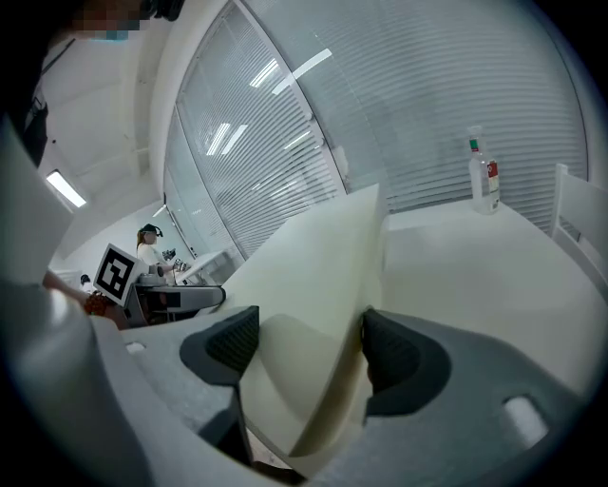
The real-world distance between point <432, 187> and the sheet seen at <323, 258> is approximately 19.5 in.
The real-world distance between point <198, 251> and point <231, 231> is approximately 86.4 in.
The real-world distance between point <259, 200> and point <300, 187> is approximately 12.0 in.
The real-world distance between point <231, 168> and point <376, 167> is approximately 32.9 in.
